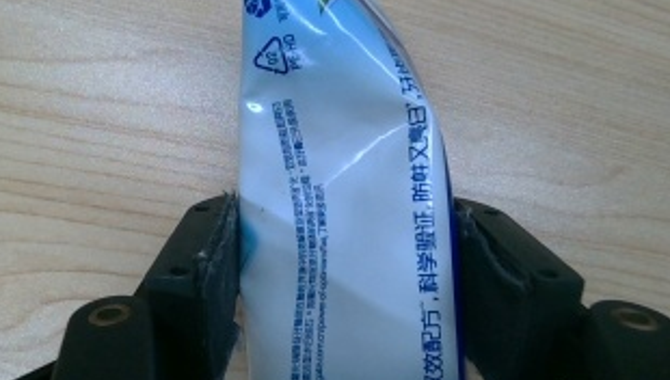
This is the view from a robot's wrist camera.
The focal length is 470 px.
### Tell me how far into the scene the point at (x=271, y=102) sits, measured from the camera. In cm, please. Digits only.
8.0

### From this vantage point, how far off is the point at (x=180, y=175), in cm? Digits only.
11.9

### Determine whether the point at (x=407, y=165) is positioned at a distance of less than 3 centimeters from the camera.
no

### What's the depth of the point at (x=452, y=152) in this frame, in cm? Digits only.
12.7

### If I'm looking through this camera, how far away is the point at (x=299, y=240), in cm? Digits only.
7.8

